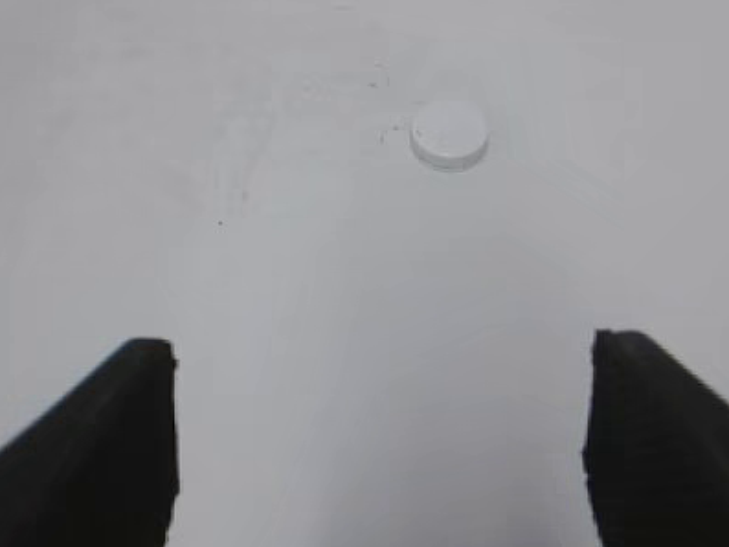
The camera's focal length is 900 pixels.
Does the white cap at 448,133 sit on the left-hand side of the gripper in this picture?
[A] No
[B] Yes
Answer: A
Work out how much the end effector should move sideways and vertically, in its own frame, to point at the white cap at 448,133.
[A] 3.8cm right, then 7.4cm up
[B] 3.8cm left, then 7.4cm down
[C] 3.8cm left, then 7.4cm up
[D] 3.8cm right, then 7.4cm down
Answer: D
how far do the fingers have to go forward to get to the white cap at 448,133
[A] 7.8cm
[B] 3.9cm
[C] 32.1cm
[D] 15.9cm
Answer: C
